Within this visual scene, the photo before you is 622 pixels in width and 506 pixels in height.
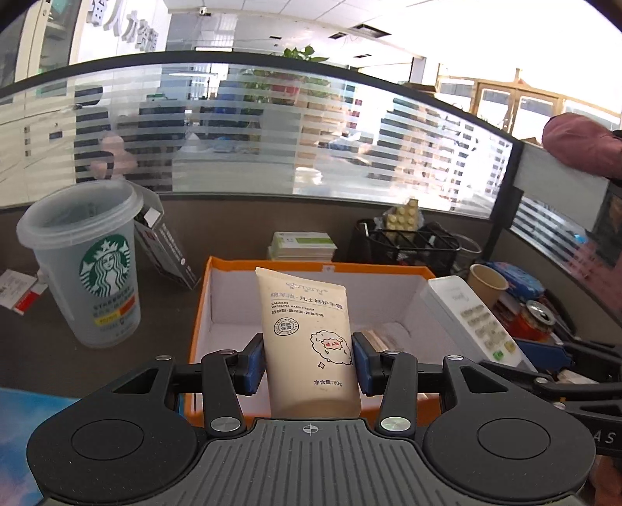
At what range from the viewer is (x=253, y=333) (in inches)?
14.64

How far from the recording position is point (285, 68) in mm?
349

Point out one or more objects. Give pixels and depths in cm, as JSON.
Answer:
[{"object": "hand cream tube", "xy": [309, 343], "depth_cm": 12.9}, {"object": "orange box", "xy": [200, 311], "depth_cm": 24.9}, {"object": "remote control", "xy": [472, 319], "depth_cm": 17.8}]

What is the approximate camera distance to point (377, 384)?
0.100 metres

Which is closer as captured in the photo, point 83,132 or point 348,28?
point 83,132

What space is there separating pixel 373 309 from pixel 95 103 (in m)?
0.521

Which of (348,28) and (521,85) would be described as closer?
(521,85)

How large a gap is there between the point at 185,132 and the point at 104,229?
0.210m

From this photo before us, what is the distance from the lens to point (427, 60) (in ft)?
13.567

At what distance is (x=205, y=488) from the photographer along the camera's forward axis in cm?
3.9

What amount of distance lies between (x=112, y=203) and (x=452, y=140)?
0.582 meters

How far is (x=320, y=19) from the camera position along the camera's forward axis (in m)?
3.342

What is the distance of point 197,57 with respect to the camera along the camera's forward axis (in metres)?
0.303

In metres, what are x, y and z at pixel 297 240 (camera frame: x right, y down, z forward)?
(-0.025, -0.047, 0.475)

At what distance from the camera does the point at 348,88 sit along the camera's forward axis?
389mm

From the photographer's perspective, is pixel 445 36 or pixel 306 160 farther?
pixel 445 36

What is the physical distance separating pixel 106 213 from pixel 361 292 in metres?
0.323

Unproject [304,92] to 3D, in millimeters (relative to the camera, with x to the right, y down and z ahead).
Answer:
(-12, -265, 378)
